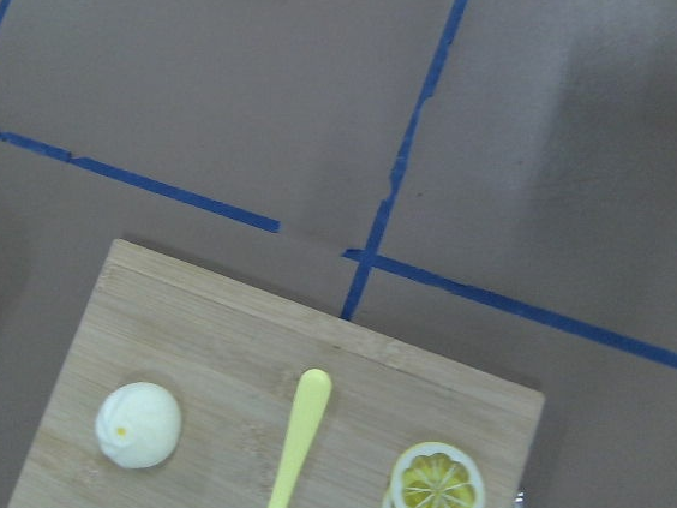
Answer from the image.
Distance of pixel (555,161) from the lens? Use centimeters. About 39.4 centimeters
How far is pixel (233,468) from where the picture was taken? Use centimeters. About 38.2 centimeters
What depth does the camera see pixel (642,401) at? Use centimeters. About 36.0 centimeters
